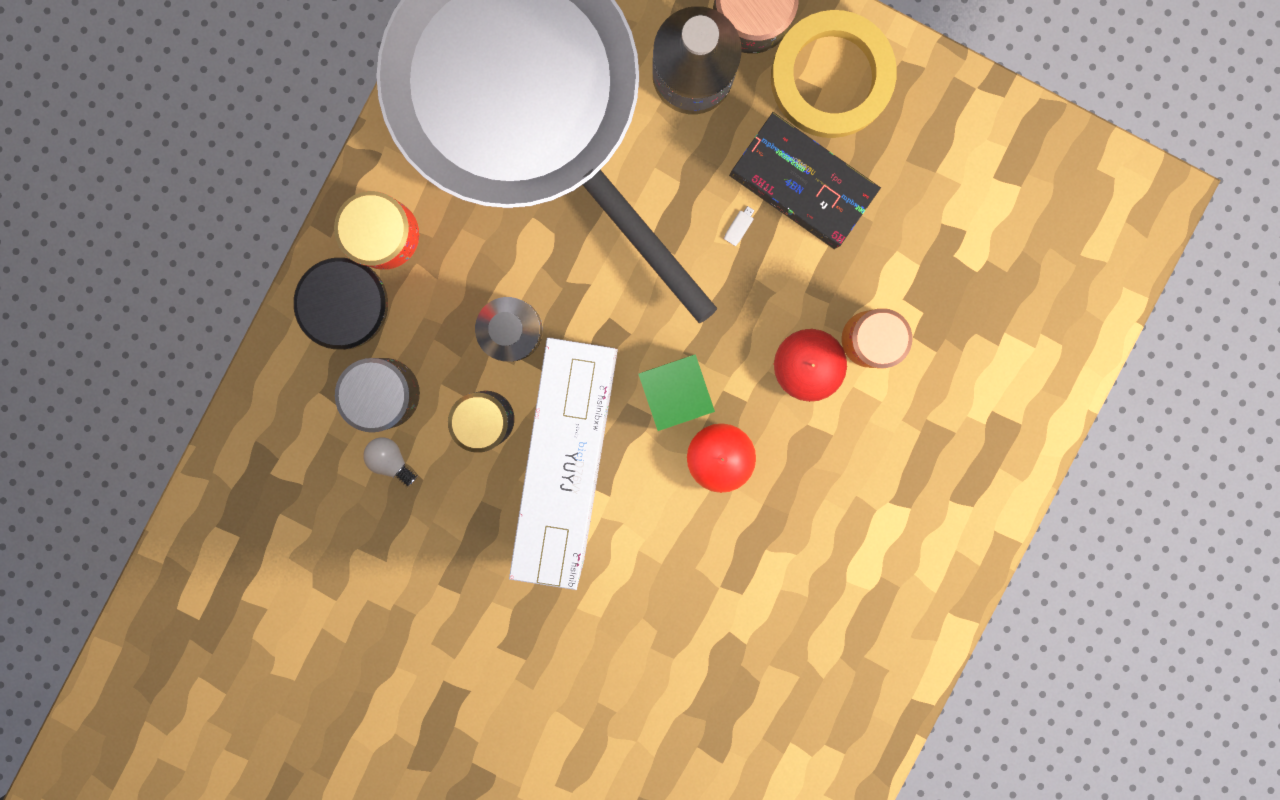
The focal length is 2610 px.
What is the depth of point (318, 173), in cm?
319.7
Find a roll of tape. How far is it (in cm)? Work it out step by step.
Pixel: (858, 36)
Opposite edges: (788, 119), (878, 28)
Span in the image = sqrt((878 - 788)^2 + (119 - 28)^2) = 128 px
Actual span: about 11.7 cm
Depth = focal length * actual span / span in the image = 2610 * 11.7 / 128 = 238.6 cm
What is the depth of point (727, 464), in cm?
237.8
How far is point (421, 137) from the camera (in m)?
2.419
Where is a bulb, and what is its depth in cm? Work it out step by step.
Pixel: (387, 460)
Opposite edges: (366, 448), (415, 472)
Span in the image = sqrt((415 - 366)^2 + (472 - 448)^2) = 55 px
Actual span: about 5.2 cm
Depth = focal length * actual span / span in the image = 2610 * 5.2 / 55 = 246.8 cm
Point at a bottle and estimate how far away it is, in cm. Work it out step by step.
Pixel: (508, 329)
Opposite edges: (475, 329), (542, 329)
Span in the image = 542 - 475 = 67 px
Actual span: about 6.0 cm
Depth = focal length * actual span / span in the image = 2610 * 6.0 / 67 = 233.7 cm
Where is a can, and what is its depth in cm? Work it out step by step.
Pixel: (376, 230)
Opposite edges: (338, 211), (414, 249)
Span in the image = sqrt((414 - 338)^2 + (249 - 211)^2) = 85 px
Actual span: about 7.9 cm
Depth = focal length * actual span / span in the image = 2610 * 7.9 / 85 = 242.6 cm
